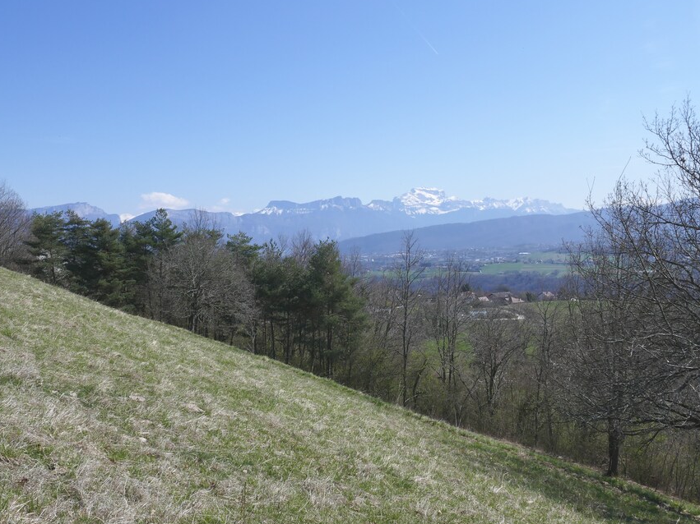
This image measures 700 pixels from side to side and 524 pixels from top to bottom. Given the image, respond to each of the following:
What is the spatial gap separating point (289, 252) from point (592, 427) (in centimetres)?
6288

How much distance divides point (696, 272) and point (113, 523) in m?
14.1

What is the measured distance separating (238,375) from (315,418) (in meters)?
3.62

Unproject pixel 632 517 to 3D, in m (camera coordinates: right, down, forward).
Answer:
(7.26, 6.57, 12.19)

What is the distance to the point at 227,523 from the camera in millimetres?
5097

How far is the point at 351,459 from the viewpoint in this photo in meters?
8.74

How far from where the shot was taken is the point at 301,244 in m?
66.2

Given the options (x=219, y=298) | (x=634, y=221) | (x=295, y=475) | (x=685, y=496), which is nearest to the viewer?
(x=295, y=475)

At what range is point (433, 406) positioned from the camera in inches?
1717

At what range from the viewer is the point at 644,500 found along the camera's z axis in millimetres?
15705

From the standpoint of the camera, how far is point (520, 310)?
4939cm

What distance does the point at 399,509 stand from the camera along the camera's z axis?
6.87 meters

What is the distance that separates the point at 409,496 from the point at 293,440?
235cm

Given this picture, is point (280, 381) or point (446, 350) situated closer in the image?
point (280, 381)

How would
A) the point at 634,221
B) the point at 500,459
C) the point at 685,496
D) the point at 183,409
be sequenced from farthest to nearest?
the point at 685,496 → the point at 500,459 → the point at 634,221 → the point at 183,409

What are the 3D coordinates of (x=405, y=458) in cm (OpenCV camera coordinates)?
(119, 417, 1022)

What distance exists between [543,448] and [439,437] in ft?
74.1

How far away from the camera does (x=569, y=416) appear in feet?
47.0

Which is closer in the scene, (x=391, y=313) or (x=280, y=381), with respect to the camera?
(x=280, y=381)

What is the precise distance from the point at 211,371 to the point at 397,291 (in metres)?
38.1

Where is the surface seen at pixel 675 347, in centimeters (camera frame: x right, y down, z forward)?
(769, 203, 1115)

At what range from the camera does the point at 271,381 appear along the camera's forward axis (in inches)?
602

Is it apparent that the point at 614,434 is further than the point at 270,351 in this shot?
No
